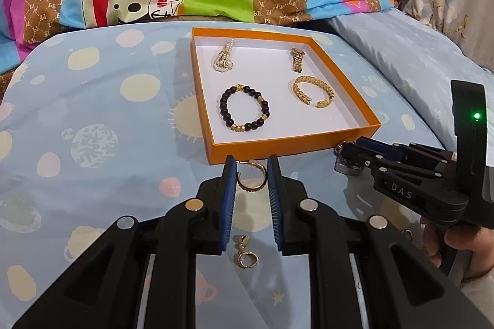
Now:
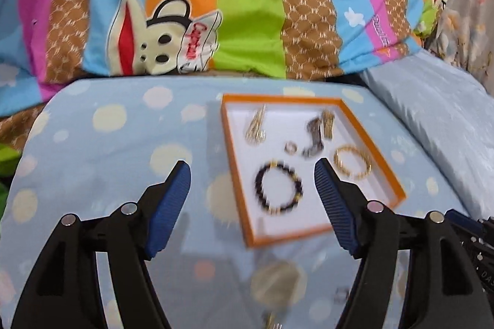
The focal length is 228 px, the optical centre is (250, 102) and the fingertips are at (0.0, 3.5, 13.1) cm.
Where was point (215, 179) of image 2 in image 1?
[181, 100]
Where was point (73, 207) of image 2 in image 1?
[46, 139]
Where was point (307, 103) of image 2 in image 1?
[275, 39]
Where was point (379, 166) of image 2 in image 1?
[350, 97]
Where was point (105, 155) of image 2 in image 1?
[78, 87]
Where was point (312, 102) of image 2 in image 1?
[280, 39]
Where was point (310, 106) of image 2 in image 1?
[279, 42]
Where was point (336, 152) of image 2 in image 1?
[295, 83]
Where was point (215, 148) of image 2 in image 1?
[183, 74]
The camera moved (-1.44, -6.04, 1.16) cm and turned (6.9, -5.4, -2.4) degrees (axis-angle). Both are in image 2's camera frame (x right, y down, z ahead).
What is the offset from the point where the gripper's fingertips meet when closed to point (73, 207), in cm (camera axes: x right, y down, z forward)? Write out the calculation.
In image 1: (46, 139)
Lens distortion: too large to triangulate
Depth by eye: about 16.5 cm
Right of the camera: about -18.6 cm
Down from the camera: about 11.0 cm
From the fingertips = (right, down, depth) - fingertips = (-18.6, 11.0, 16.5) - (0.0, 3.5, 13.1) = (-18.6, 7.5, 3.4) cm
Between the fingers? no
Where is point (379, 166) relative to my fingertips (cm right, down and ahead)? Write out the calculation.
In image 1: (350, 97)
Lens distortion: too large to triangulate
Depth by eye: about 27.6 cm
Right of the camera: about 18.1 cm
Down from the camera: about 9.2 cm
From the fingertips = (right, down, depth) - fingertips = (18.1, 9.2, 27.6) - (0.0, 3.5, 13.1) = (18.1, 5.7, 14.5) cm
Between the fingers? no
